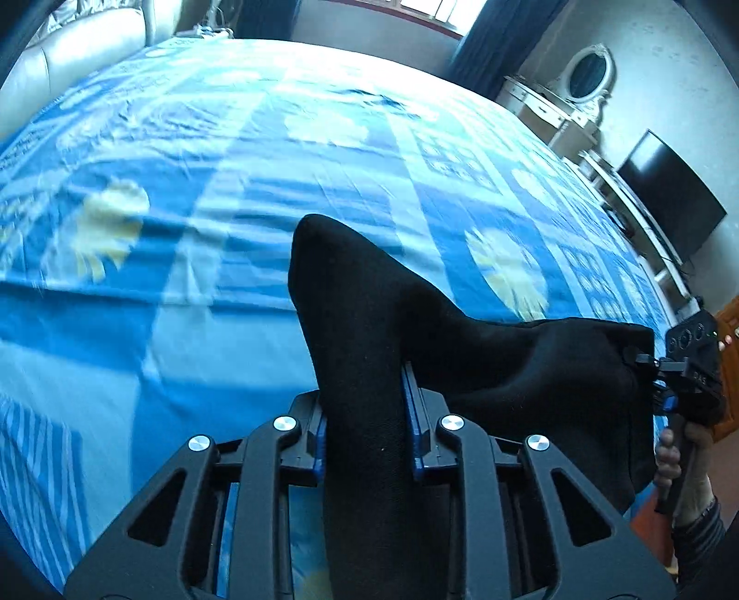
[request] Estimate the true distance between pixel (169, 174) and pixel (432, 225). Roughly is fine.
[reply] 28 cm
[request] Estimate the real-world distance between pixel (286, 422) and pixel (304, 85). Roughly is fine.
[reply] 59 cm
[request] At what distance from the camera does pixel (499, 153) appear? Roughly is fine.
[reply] 54 cm
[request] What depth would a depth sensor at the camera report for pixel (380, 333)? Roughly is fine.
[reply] 10 cm
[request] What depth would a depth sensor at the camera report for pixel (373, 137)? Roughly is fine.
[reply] 36 cm
